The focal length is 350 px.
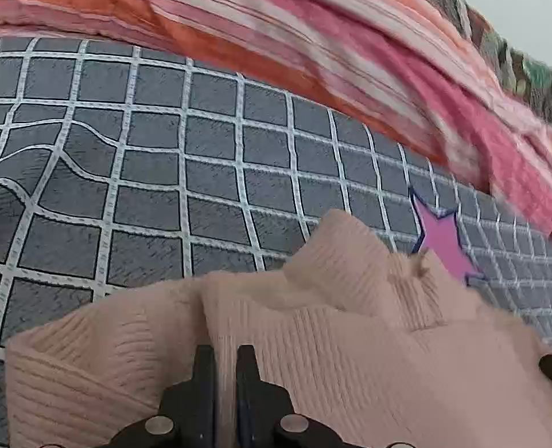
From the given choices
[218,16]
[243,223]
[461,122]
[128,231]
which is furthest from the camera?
[461,122]

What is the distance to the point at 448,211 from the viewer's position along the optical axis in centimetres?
34.5

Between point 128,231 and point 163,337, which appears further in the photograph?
point 128,231

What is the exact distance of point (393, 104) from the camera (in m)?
0.359

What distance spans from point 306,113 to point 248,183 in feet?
0.306

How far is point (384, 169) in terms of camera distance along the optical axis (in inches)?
12.29

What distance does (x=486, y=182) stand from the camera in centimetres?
41.4

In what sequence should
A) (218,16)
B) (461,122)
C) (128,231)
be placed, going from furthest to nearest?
(461,122) > (218,16) > (128,231)

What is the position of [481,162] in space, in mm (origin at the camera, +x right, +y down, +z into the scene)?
(268, -86, 397)

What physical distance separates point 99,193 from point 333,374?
0.489ft

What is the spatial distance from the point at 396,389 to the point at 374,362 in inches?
0.62

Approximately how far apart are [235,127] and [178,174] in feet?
0.216

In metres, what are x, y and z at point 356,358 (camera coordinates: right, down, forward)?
(0.035, 0.055, 0.136)

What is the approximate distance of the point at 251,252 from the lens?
0.647 feet

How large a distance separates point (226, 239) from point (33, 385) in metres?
0.131

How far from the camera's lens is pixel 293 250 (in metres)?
0.217

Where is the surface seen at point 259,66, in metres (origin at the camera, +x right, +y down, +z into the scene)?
(-0.012, -0.156, 0.325)

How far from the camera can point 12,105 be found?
0.187 meters

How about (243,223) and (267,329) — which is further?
(243,223)

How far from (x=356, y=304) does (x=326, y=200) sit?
111 millimetres

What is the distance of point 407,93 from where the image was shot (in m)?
0.351

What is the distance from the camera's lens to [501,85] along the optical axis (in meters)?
0.469

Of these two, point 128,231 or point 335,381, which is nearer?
point 335,381
